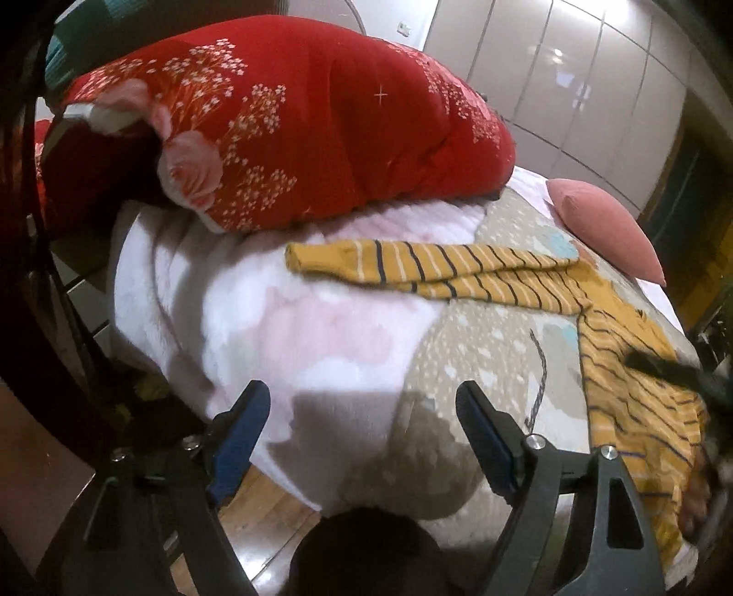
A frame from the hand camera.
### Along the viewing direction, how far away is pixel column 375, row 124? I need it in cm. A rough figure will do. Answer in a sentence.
The estimated depth of pixel column 375, row 124 from the camera is 23 centimetres.

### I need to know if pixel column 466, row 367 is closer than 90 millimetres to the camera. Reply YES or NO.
NO

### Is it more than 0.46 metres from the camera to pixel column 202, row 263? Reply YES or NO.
NO

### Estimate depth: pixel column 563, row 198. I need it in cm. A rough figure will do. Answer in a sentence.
The distance between the lens and pixel column 563, row 198 is 55 centimetres.

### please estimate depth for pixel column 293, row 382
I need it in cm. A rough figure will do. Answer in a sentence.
Measured from the camera, pixel column 293, row 382 is 18 centimetres away.

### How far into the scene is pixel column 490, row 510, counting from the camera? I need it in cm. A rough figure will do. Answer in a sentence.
Pixel column 490, row 510 is at a depth of 14 centimetres.

